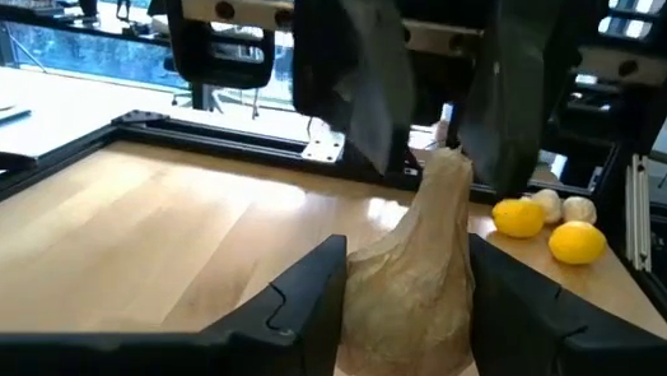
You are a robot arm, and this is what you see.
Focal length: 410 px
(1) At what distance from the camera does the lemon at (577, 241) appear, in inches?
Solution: I'd estimate 18.6 inches.
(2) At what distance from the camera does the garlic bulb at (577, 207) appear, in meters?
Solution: 0.544 meters from the camera.
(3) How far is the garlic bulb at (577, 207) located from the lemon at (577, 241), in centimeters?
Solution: Around 8.9 centimeters, point to point.
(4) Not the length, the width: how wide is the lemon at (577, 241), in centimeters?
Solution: 6.2 centimeters
